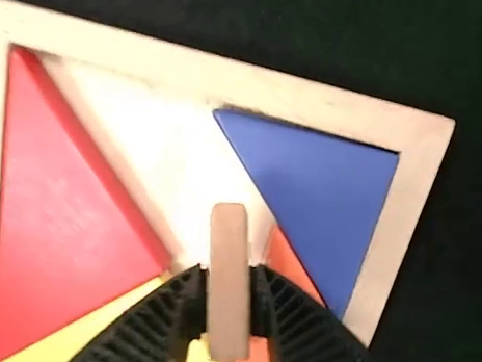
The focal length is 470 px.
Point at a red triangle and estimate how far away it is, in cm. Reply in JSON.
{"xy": [78, 246], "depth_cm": 14.0}
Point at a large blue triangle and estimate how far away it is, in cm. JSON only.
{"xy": [322, 183], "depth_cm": 12.5}
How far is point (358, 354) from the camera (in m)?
0.096
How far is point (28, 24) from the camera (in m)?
0.123
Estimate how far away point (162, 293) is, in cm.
11.5
